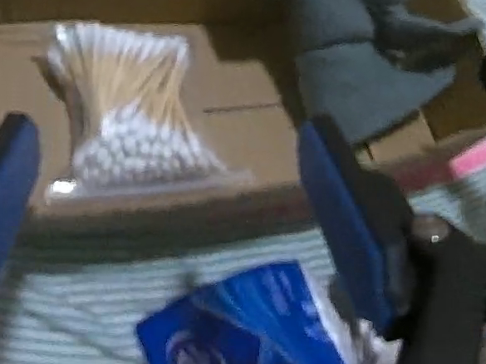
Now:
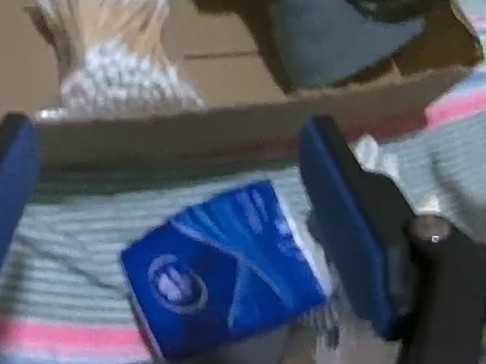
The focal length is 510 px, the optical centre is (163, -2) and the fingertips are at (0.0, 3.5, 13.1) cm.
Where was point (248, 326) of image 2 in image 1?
out of view
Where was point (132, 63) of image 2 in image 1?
[151, 131]
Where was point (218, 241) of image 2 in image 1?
[241, 320]
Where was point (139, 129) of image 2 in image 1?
[157, 200]
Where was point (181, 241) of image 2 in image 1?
[201, 318]
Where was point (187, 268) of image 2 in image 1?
[207, 345]
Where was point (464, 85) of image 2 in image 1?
out of view
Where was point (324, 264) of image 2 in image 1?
[349, 340]
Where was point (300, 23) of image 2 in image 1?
[328, 77]
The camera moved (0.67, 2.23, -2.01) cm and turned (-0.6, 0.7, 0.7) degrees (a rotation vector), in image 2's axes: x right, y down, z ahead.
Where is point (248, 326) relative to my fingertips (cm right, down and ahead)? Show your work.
Same point in image 1: out of view, so can't triangulate
Depth by eye ≈ 16.0 cm
Right of the camera ≈ 3.2 cm
Down from the camera ≈ 12.2 cm
From the fingertips = (right, down, depth) − fingertips = (3.2, 12.2, 16.0) − (0.0, 3.5, 13.1) = (3.2, 8.7, 2.9) cm
If I closed now, would that point be between the fingertips? no
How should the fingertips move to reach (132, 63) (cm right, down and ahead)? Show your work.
Same point in image 1: (151, 131)
Lens distortion: small
With the camera's turn undone = (151, 131) rotated by (0.6, -0.7, -0.7) degrees = (146, 126)
Disparity in y = 126 − 63 = 63 px
Pixels from centre = 126 − (-2) = 128 px
Depth = (focal length × move down − pixels from centre × move ahead) / disparity = (510 × 2.23 − 128 × (-2.01)) / 63 = (1137.3 − (-257.28)) / 63 = 1394.58 / 63 = 22.1 cm
Right of the camera = (x − centre x) × depth / focal length = (132 − 163) × 22.1 / 510 = -1.3 cm
Down from the camera = (y − centre y) × depth / focal length = (63 − (-2)) × 22.1 / 510 = 2.8 cm
From the fingertips = (right, down, depth) − fingertips = (-1.3, 2.8, 22.1) − (0.0, 3.5, 13.1) = (-1.3, -0.7, 9.0) cm
If I closed now, would that point be between the fingertips? no
